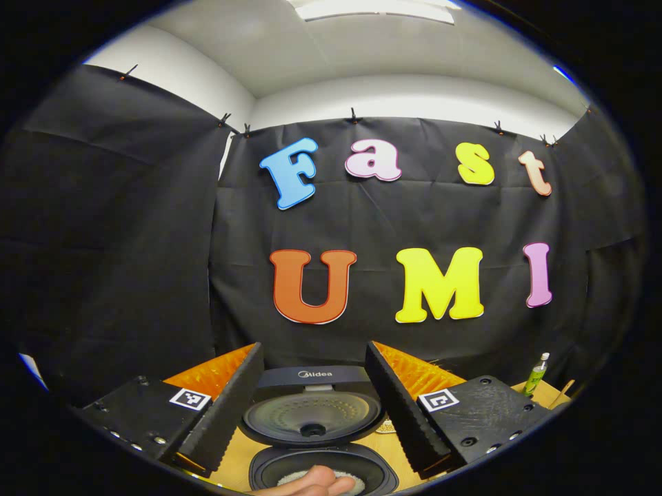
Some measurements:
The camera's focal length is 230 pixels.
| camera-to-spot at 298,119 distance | 129.9 cm |
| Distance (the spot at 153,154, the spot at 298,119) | 106.8 cm |
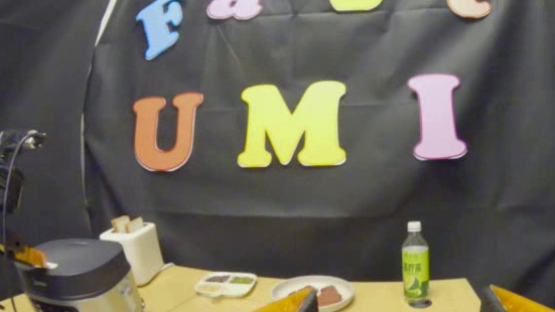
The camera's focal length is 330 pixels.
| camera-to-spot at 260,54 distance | 113.0 cm |
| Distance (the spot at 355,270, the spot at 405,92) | 67.4 cm |
